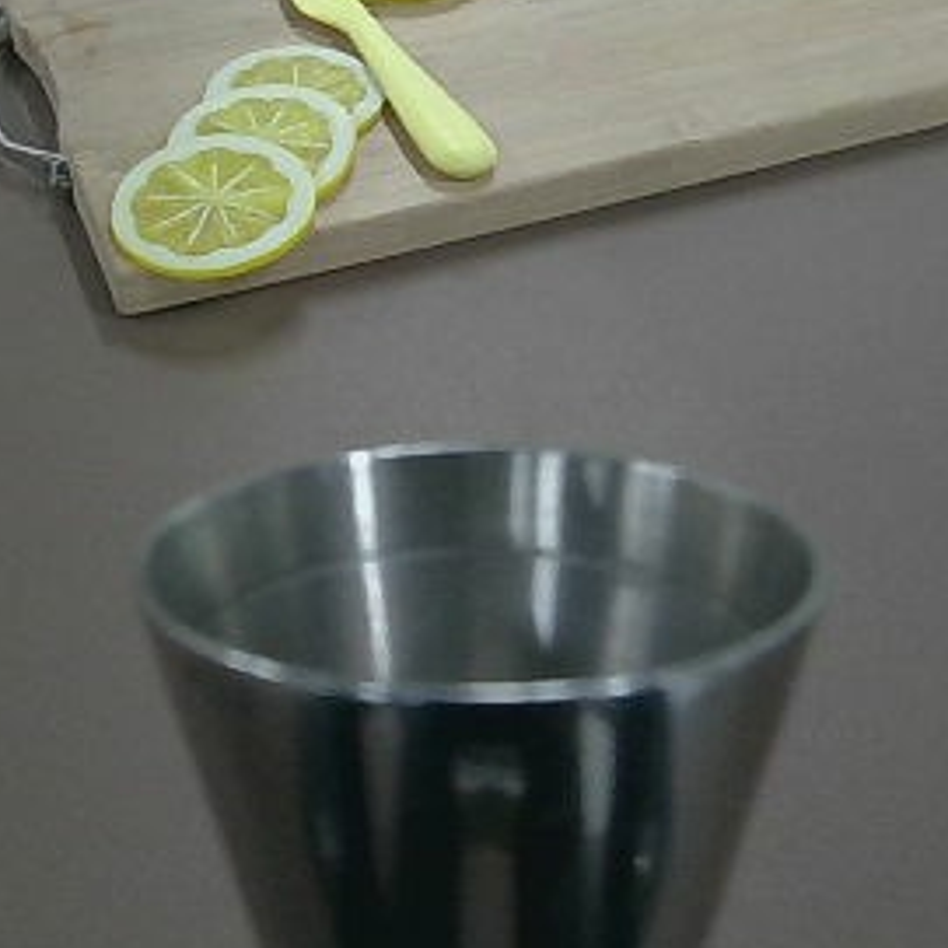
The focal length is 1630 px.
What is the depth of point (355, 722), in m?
0.104
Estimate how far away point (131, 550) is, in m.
0.396
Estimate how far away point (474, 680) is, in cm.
13.7
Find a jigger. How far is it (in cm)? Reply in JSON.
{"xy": [564, 739], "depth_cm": 10.2}
